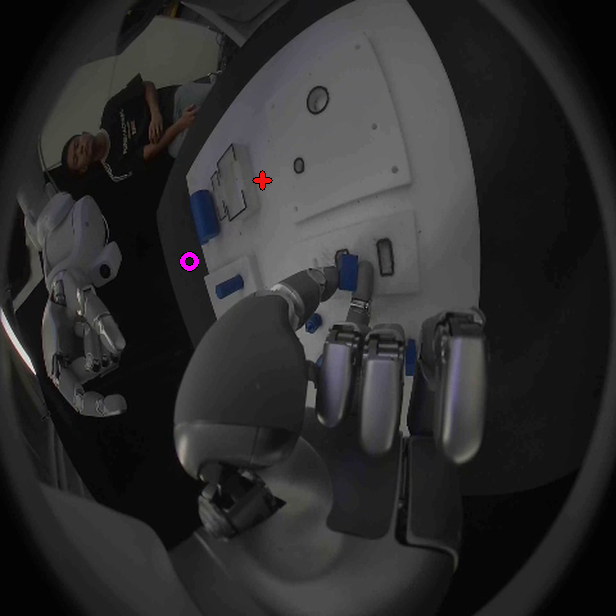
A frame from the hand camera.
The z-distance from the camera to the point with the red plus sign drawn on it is 17.2 centimeters.
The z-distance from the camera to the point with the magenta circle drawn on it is 34.6 centimeters.
